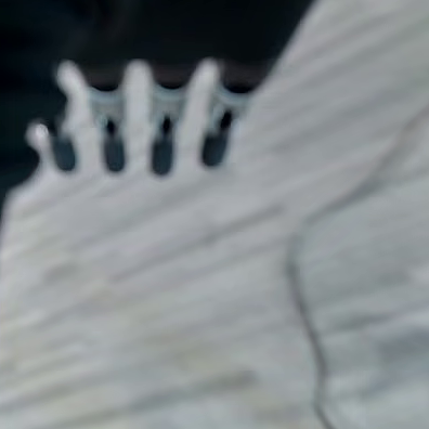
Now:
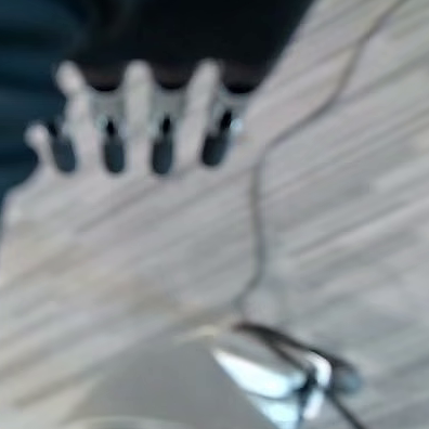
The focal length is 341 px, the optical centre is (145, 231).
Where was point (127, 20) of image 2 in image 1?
on the gripper
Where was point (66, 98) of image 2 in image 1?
on the gripper
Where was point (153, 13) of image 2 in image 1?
on the gripper
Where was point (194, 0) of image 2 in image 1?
on the gripper
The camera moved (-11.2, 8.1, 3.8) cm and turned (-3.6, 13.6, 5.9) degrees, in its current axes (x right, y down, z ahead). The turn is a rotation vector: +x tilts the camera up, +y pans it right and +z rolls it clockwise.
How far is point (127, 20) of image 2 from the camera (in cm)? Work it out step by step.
In image 1: it moves with the camera, so can't triangulate
Estimated depth ~ 8.9 cm
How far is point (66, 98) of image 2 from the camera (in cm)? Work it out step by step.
In image 1: it moves with the camera, so can't triangulate
Estimated depth ~ 9.4 cm
